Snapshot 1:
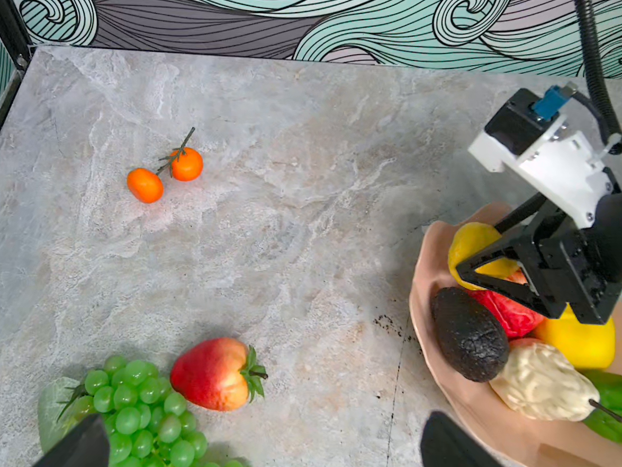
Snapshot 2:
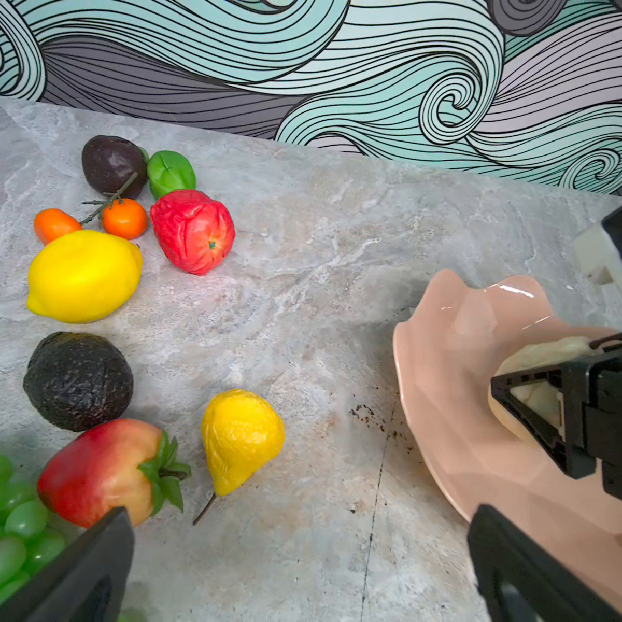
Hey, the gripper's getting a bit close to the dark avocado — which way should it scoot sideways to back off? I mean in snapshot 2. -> right
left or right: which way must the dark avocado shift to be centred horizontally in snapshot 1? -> left
